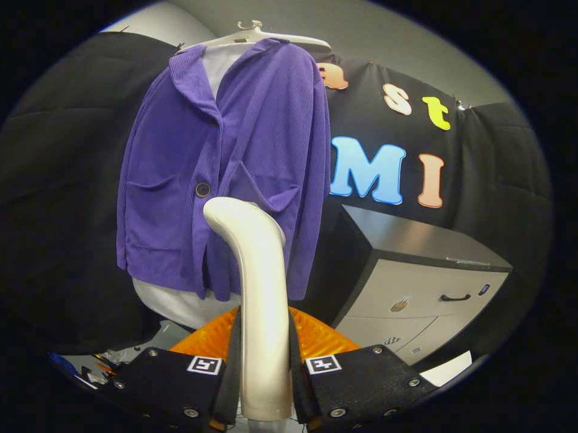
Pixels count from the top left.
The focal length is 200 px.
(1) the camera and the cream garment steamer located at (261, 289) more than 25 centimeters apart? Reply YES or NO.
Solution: NO
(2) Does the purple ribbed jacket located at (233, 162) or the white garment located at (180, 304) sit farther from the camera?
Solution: Farther: the white garment
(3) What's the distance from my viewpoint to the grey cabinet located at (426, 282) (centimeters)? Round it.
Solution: Roughly 28 centimeters from the viewpoint.
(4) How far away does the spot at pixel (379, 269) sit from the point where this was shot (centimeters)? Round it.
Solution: I'd say 28 centimeters.
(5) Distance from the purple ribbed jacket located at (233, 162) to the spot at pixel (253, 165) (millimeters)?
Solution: Just about 29 millimeters.
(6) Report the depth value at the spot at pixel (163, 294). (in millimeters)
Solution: The spot at pixel (163, 294) sits about 314 millimeters away.
